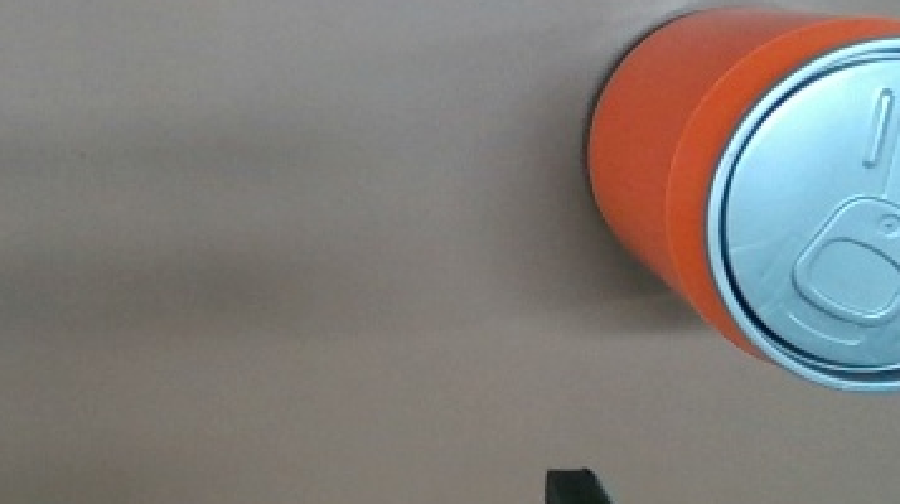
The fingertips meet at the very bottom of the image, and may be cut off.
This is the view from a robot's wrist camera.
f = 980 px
L/R of the can at column 853, row 190 w.r.t. gripper:
Right.
the can at column 853, row 190 offset from the gripper tips along pointing direction:
272 millimetres.
